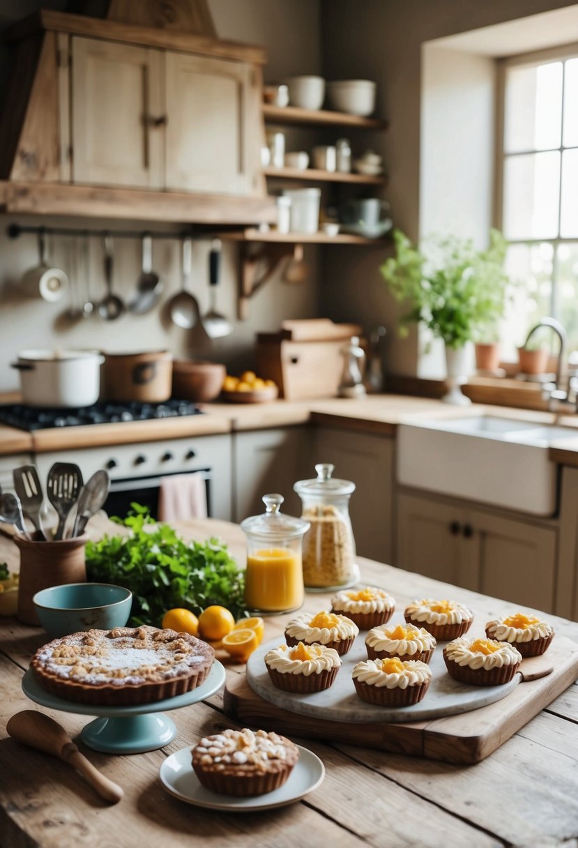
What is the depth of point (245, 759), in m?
0.994
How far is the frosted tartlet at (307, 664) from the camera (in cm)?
119.6
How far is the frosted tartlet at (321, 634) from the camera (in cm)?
131.4
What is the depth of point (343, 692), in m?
1.177
